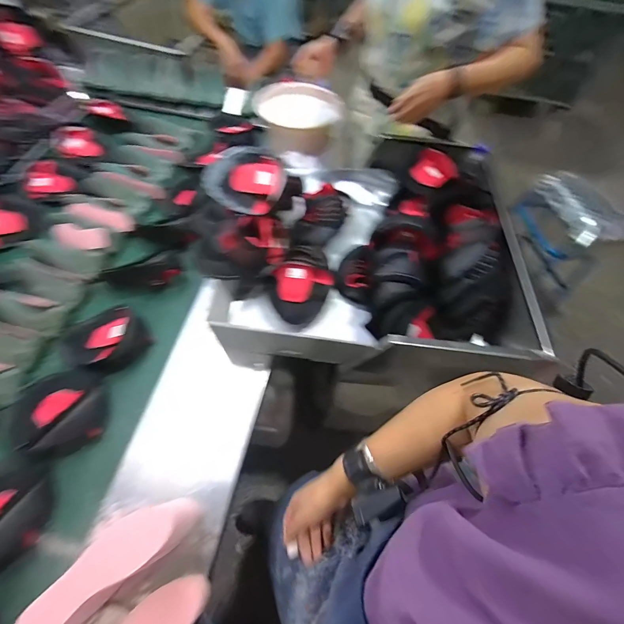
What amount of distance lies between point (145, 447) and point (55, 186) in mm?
904

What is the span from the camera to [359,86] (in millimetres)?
1040

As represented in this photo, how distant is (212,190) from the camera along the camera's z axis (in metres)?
0.763

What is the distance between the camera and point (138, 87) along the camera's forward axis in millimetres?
1336

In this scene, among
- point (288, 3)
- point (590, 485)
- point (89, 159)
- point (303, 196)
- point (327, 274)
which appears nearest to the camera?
point (590, 485)

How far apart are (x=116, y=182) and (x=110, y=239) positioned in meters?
0.272

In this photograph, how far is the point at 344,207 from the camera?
99.9 centimetres

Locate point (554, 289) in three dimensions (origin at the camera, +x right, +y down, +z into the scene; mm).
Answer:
(1379, -127, 1793)

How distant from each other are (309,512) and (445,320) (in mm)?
547

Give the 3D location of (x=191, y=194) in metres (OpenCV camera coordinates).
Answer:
(-0.389, -0.379, 1.017)

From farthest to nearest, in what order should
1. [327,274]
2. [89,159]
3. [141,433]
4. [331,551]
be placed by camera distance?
1. [89,159]
2. [327,274]
3. [141,433]
4. [331,551]

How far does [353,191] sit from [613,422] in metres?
1.048

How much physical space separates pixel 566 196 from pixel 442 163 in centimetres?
83.6

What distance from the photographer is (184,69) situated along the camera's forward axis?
4.500 feet

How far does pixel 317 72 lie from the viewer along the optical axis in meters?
1.067

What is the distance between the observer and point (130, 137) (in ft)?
3.845

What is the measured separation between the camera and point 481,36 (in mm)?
788

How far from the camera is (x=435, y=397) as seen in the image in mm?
393

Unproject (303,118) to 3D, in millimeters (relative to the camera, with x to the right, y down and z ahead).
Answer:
(-32, -722, 1178)

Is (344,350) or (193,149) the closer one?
(344,350)

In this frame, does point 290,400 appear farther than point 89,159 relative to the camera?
No

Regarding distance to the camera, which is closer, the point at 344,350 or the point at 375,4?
the point at 344,350

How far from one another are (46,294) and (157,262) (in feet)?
1.025
